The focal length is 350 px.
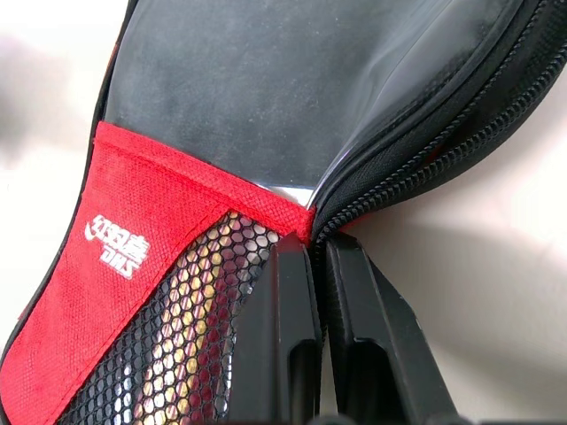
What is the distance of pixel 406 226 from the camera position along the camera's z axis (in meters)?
0.101

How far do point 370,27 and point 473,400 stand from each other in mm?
108

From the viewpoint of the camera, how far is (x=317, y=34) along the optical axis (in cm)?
11.4

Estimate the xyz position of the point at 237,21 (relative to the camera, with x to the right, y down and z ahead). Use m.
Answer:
(-0.016, -0.072, 0.131)

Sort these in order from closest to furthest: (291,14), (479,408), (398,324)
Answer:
1. (398,324)
2. (479,408)
3. (291,14)

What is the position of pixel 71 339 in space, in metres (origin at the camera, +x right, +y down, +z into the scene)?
(-0.079, 0.048, 0.132)

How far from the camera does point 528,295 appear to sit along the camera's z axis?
0.282 ft

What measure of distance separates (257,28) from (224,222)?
0.072 m

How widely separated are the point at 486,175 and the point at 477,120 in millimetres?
24

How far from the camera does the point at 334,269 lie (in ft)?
0.240

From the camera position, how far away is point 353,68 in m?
0.106

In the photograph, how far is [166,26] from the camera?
0.152 meters

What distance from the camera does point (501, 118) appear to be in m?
0.075

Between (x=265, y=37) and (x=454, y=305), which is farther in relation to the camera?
(x=265, y=37)

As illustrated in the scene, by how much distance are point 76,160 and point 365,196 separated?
0.551 feet

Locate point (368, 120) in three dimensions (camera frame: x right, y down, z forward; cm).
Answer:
(2.2, -2.3, 8.7)

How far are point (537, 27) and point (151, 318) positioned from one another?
127mm

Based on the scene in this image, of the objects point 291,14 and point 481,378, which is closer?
point 481,378

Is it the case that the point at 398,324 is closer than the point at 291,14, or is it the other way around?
the point at 398,324

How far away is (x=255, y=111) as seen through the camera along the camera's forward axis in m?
0.118

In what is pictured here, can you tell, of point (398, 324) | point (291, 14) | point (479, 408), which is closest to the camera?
point (398, 324)

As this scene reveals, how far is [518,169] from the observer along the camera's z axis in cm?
9.1
